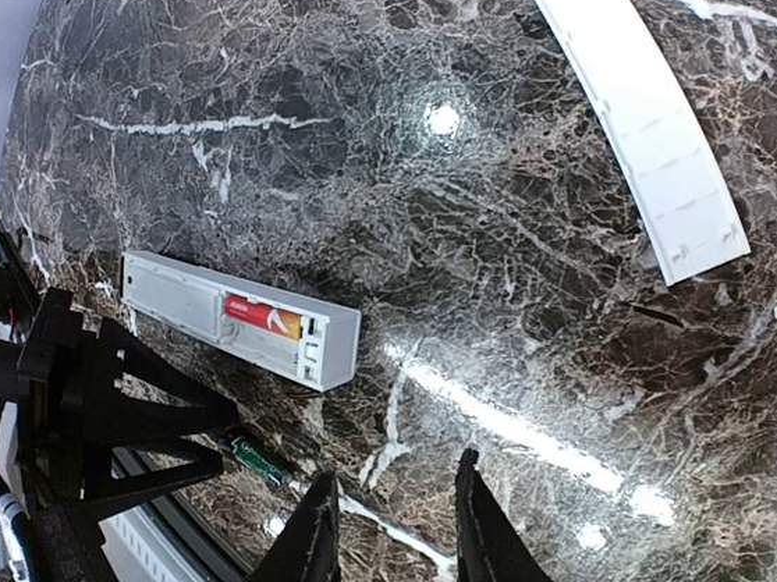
the red battery horizontal side vs hand: Left
depth reading for the red battery: 7 in
